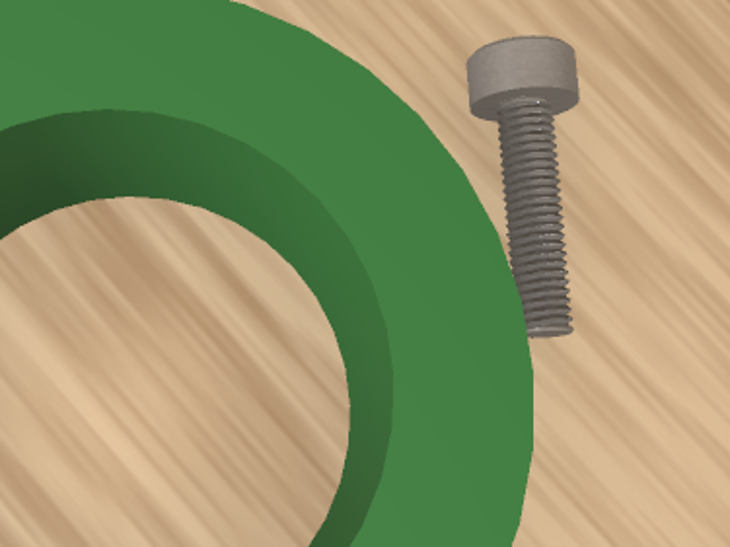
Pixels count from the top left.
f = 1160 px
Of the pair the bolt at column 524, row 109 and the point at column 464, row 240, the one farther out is the bolt at column 524, row 109.
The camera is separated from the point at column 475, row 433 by 16 cm.
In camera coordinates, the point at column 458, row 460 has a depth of 16 cm.
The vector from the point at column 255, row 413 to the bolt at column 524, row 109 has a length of 7 cm.
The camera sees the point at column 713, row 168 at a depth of 22 cm.
